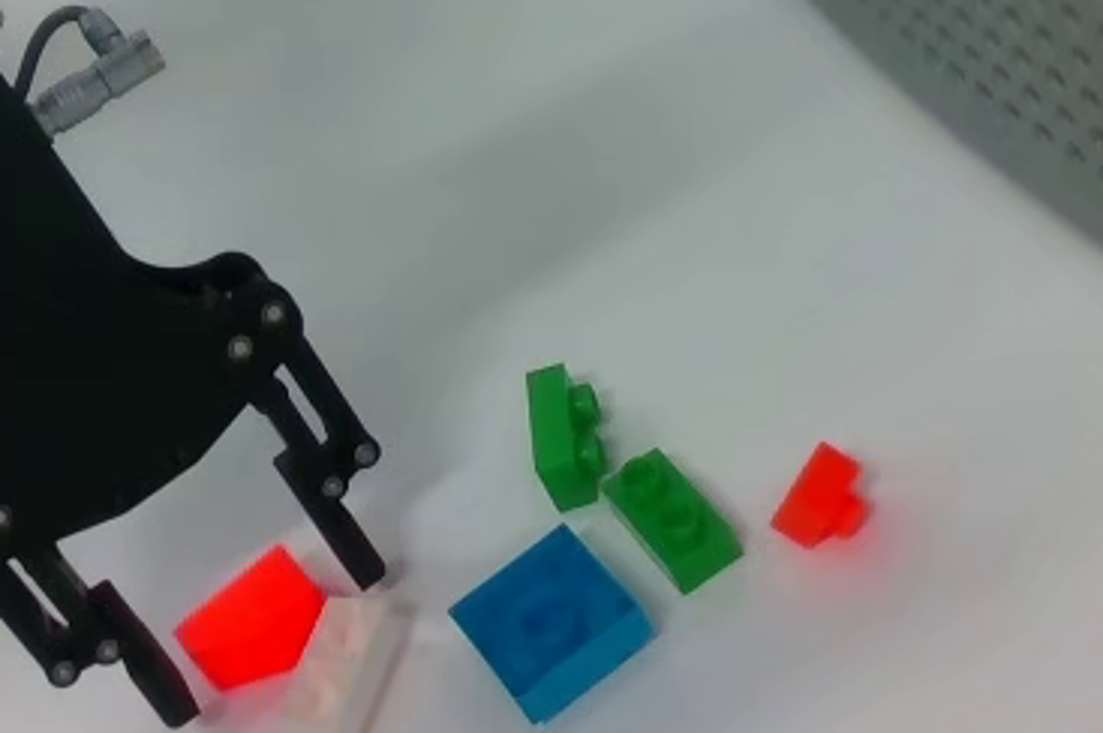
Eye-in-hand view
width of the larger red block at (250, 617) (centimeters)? 3.3 cm
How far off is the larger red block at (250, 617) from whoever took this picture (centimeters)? 40.9 cm
